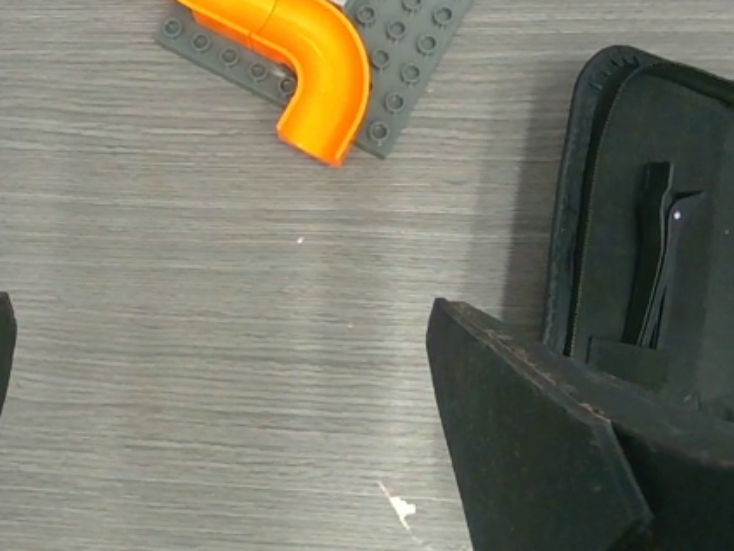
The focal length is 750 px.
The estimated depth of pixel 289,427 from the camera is 34.5 centimetres.
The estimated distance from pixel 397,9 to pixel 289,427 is 20.2 centimetres.
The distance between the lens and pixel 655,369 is 32.1 centimetres.
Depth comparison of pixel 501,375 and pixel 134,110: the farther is pixel 134,110.
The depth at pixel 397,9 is 35.6 centimetres.
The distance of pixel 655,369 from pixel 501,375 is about 22.5 centimetres.
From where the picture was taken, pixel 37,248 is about 34.4 centimetres away.
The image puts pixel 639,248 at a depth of 32.6 centimetres.
